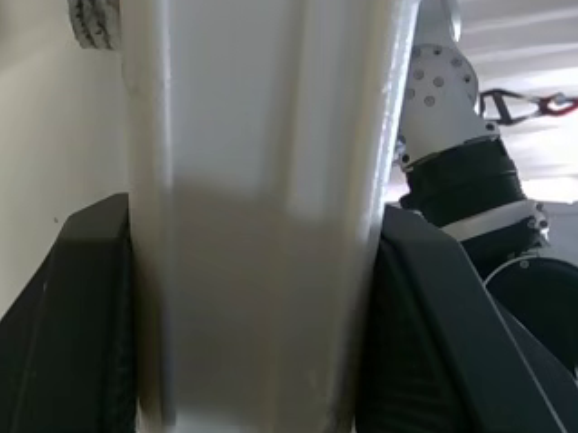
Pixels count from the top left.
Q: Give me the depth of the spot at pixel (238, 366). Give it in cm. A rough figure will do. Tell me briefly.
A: Somewhere near 8 centimetres.
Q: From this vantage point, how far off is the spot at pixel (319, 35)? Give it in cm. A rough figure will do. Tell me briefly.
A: I'd say 7 centimetres.
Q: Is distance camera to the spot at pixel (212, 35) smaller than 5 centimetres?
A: no
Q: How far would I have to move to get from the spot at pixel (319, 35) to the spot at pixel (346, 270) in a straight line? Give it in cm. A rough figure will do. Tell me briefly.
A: They're about 2 centimetres apart.
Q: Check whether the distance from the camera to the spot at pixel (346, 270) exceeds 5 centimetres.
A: yes
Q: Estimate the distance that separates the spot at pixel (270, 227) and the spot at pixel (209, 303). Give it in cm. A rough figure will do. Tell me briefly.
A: Around 1 centimetre, point to point.
